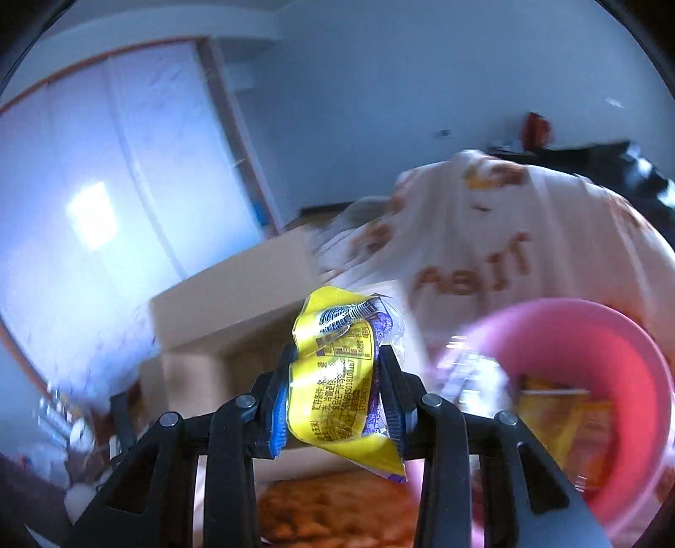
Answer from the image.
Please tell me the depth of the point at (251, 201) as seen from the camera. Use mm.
Its depth is about 2101 millimetres.
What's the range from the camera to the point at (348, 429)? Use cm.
Estimated at 9.0 centimetres.
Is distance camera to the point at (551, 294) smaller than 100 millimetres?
no
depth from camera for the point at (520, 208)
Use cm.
Roughly 31.7 centimetres from the viewpoint.
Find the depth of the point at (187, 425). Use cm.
It's about 6.1 centimetres away.
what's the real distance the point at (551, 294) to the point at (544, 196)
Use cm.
15.1 centimetres
